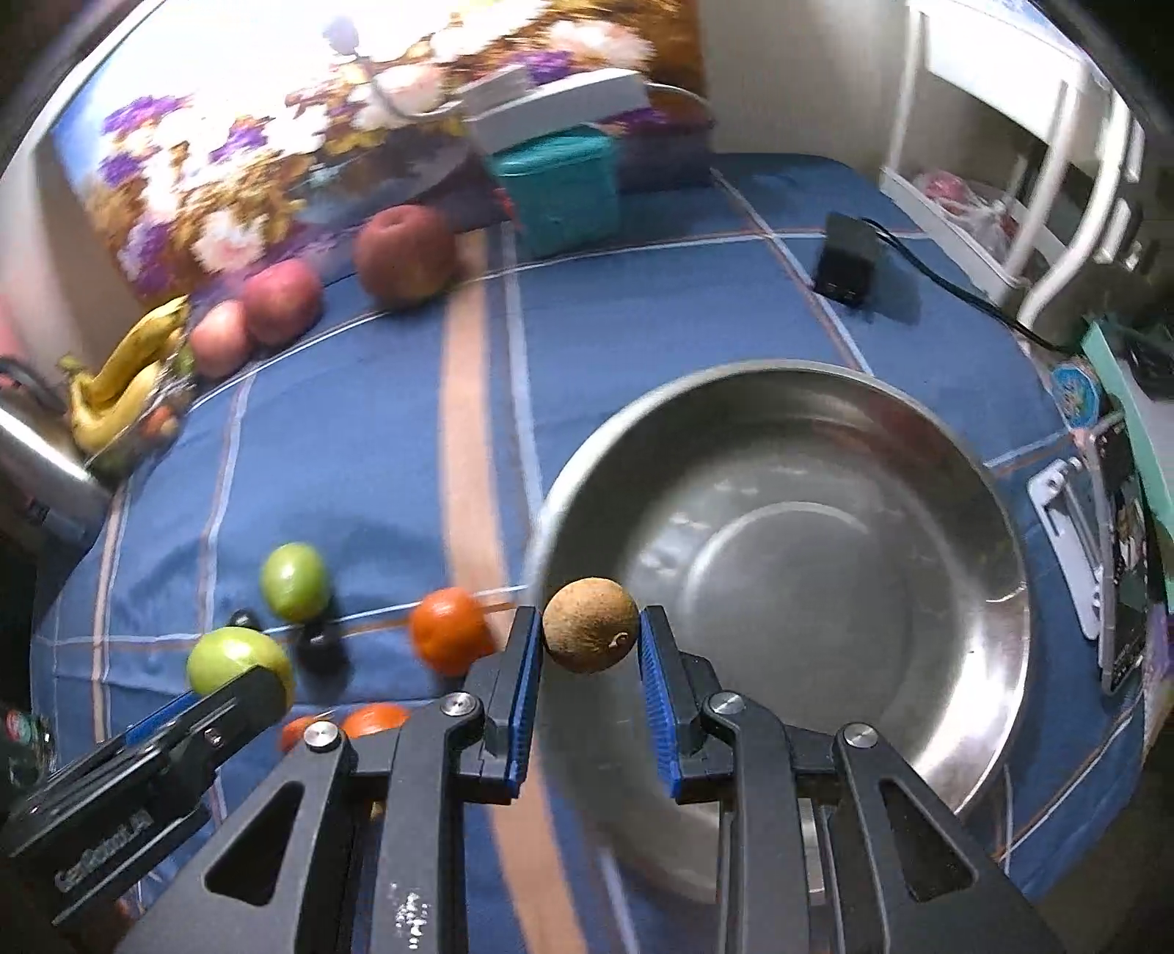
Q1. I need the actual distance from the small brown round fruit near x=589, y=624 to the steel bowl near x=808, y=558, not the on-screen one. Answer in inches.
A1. My estimate is 5 inches.

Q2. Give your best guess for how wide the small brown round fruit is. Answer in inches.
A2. Approximately 1 inch.

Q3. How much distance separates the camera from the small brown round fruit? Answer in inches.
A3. It's roughly 4 inches from the lens.

